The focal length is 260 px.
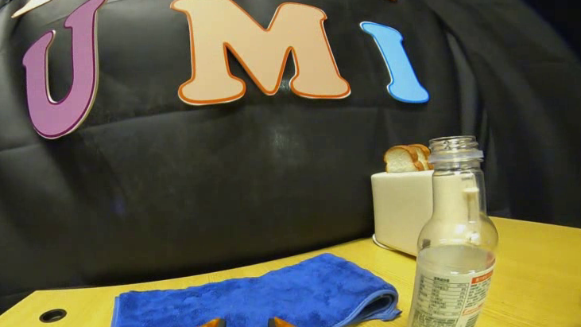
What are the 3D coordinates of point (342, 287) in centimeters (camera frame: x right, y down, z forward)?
(6.3, 15.0, 24.4)

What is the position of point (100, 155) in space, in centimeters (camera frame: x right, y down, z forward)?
(-31.4, -3.2, 34.3)

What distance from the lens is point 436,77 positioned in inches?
26.00

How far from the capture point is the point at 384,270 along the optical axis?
13.37 inches

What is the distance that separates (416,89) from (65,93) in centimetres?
79.6

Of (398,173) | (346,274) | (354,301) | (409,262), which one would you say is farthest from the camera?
(398,173)

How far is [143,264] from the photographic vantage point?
35.9 cm

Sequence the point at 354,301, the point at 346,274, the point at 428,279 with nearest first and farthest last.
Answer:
the point at 428,279 → the point at 354,301 → the point at 346,274

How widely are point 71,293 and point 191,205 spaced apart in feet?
1.028

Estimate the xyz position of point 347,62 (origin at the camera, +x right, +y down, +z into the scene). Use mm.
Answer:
(138, -268, 538)

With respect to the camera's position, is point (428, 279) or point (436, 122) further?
point (436, 122)

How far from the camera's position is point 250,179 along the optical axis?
432mm

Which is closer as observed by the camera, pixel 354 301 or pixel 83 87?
pixel 354 301

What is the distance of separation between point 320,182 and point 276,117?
159mm

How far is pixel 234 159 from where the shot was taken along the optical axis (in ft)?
1.392

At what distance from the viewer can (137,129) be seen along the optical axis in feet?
1.212

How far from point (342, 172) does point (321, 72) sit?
0.239m

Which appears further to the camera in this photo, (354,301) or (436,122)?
(436,122)

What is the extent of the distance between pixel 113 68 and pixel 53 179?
254mm

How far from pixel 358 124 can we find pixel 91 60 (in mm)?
506

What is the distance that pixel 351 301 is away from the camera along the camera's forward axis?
21.4cm

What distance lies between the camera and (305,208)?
1.528ft

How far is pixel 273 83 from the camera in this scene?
459 mm
